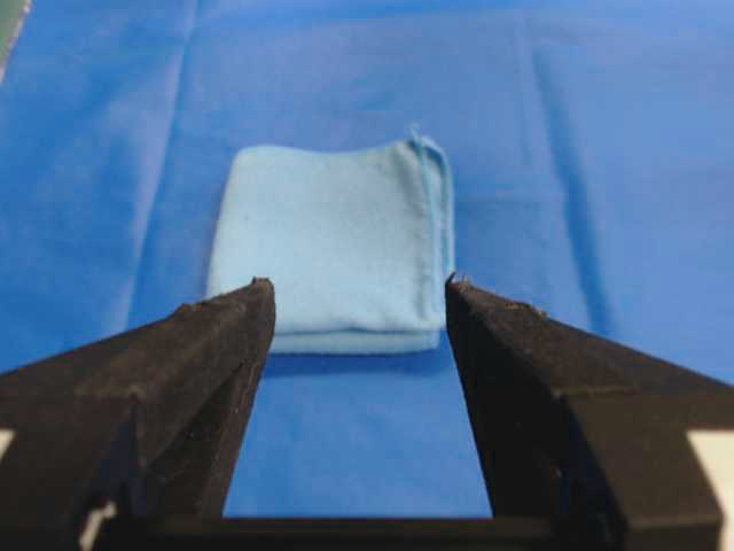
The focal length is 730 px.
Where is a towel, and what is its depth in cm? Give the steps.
Location: (334, 246)
Edges: (212, 247), (453, 242)
Size in the image = √((453 - 212)² + (247 - 242)²) = 241 px
True size ≈ 15.2 cm
Depth = focal length · true size / size in the image = 730 · 15.2 / 241 = 46.0 cm
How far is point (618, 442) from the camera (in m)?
0.088
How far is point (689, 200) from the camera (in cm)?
44.7
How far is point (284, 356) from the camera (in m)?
0.422
